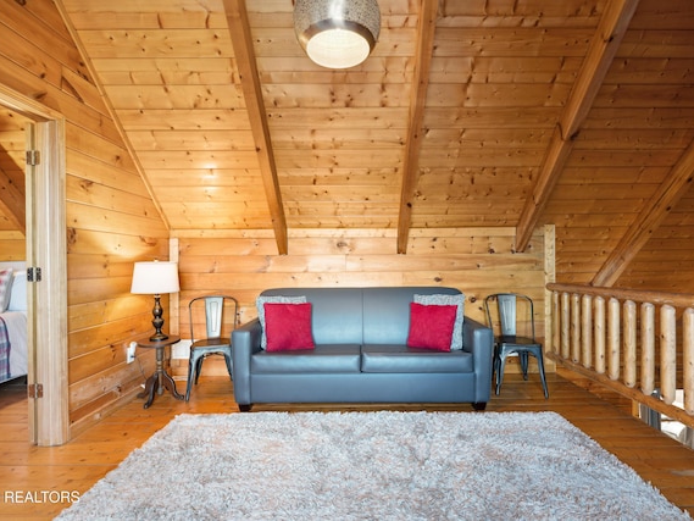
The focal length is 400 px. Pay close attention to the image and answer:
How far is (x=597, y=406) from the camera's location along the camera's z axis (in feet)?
9.67

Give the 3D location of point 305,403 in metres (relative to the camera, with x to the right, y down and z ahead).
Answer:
(-0.31, 1.08, 3.06)

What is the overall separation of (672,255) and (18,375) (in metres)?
6.10

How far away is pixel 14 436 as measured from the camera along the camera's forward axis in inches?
103

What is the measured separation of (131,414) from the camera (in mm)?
2970

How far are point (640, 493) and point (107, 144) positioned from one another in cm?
383

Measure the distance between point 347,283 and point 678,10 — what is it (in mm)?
3110

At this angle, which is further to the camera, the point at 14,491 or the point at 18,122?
the point at 18,122

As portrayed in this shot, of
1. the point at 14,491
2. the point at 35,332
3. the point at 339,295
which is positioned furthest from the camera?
the point at 339,295

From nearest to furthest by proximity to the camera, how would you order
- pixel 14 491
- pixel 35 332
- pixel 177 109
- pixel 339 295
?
1. pixel 14 491
2. pixel 35 332
3. pixel 177 109
4. pixel 339 295

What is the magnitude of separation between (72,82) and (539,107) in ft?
10.4

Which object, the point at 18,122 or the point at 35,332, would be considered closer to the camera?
the point at 35,332

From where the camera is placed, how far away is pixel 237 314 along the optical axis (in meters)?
3.97

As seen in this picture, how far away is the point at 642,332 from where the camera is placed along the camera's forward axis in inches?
103

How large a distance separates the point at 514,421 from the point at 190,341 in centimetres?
295

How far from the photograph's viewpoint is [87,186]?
277 centimetres

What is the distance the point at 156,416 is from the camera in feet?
9.57

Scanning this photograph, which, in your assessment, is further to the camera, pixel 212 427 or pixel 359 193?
pixel 359 193

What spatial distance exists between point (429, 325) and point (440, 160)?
1331mm

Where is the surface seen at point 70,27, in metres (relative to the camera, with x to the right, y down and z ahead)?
(-1.72, -1.45, 2.57)

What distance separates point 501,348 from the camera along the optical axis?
10.6ft

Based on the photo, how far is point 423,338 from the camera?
3.09 metres

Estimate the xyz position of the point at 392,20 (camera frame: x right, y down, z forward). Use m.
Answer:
(0.28, -1.48, 2.48)
